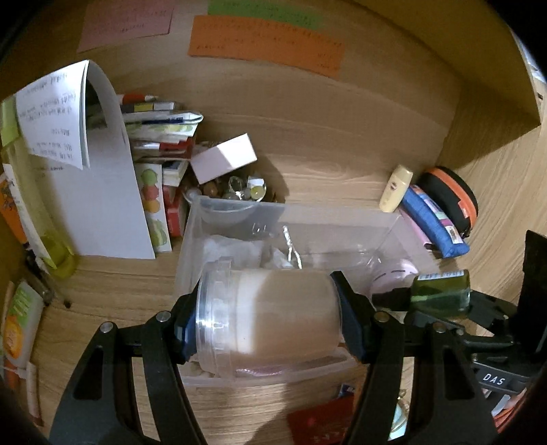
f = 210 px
In the real scene, the folded paper stand at pixel <103, 192> and the white box at pixel <224, 157> are separated by 13.5 cm, point to point.
In the real scene, point <279, 71> and point <436, 293> are separated by 30.4 cm, point to point.
In the real scene, point <204, 391> and point <233, 111> are separated by 31.3 cm, point to point.
In the real scene, point <337, 327> and point <347, 283> are separated by 2.3 cm, point to point.
Along the camera's viewing axis, the white box at pixel <224, 157> is 21.8 cm out.
The camera sees point <436, 293> at a depth of 13.2 cm.
The folded paper stand at pixel <103, 192> sits 14.9 cm from the camera.
